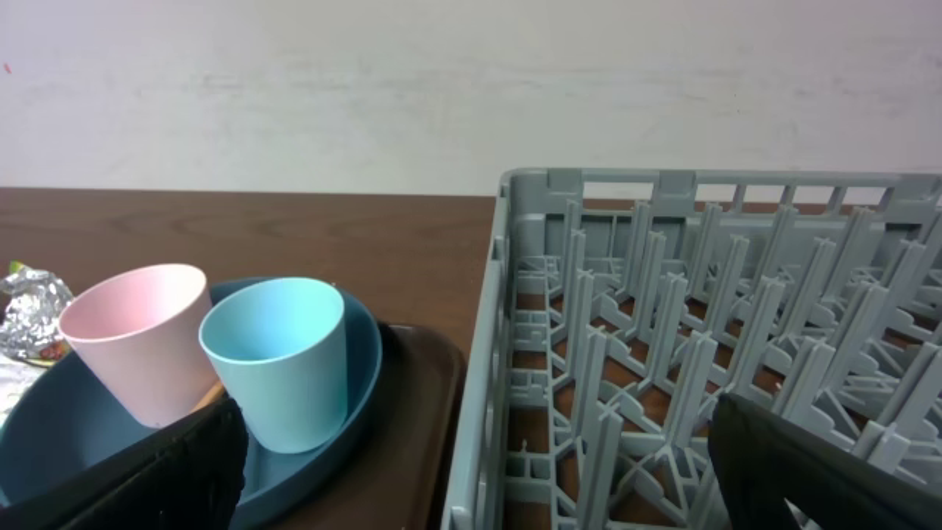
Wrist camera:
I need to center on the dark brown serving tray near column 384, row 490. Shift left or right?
From what I can see, left.
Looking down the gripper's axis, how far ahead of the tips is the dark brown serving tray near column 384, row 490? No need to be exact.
12 cm more.
